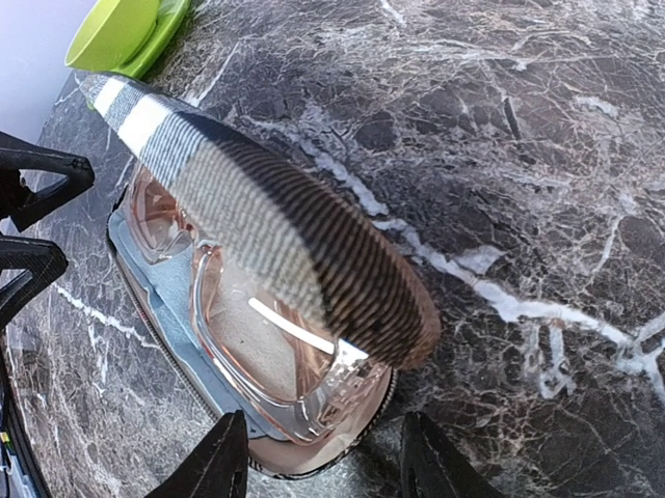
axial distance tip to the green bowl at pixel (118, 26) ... 21.0 centimeters
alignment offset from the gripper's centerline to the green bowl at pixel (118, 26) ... left 16.6 centimeters; up 15.7 centimeters
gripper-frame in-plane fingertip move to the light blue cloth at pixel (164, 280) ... left 6.0 centimeters; up 2.3 centimeters
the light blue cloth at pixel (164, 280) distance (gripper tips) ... 7.9 centimeters
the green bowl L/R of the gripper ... left
